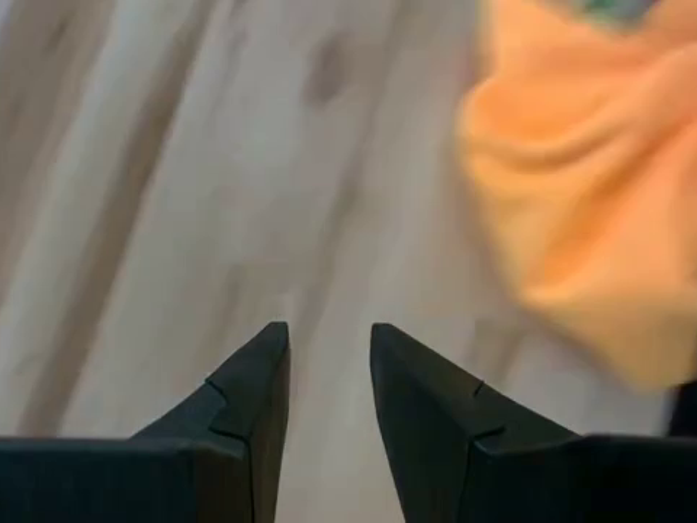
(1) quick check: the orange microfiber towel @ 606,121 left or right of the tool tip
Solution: right
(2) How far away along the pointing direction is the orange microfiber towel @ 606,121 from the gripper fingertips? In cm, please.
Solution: 9.9 cm
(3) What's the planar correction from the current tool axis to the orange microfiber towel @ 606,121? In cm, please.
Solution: right: 11.5 cm / up: 4.6 cm
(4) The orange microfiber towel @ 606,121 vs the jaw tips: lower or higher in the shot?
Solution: higher
